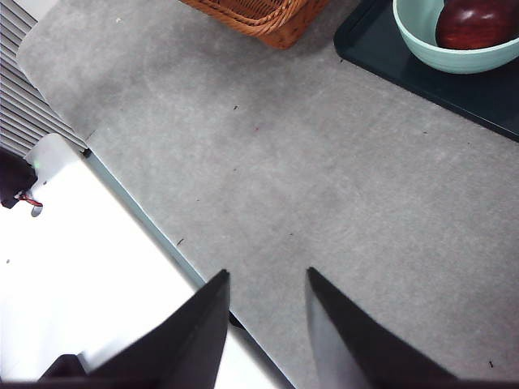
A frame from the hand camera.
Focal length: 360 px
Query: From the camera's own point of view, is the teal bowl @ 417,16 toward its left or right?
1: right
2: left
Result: 1
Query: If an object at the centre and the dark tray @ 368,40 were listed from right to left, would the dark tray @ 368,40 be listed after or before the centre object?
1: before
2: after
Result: 1
